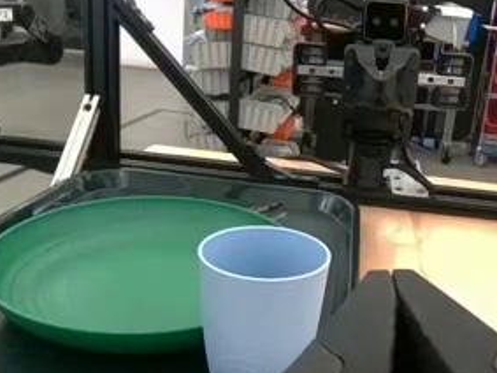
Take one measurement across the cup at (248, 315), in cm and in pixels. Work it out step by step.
Real size ~ 7.1 cm
Endpoints: (201, 318), (322, 312)
Size in the image = sqrt((322 - 201)**2 + (318 - 312)**2) = 121 px
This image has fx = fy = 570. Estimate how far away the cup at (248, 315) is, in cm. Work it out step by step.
Depth = focal length * real size / size in the image = 570 * 7.1 / 121 = 33.4 cm
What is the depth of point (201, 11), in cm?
261.1
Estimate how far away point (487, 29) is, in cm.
384.5
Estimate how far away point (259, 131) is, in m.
2.817
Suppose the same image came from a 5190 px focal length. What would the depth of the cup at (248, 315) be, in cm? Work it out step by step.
Depth = focal length * real size / size in the image = 5190 * 7.1 / 121 = 304.5 cm
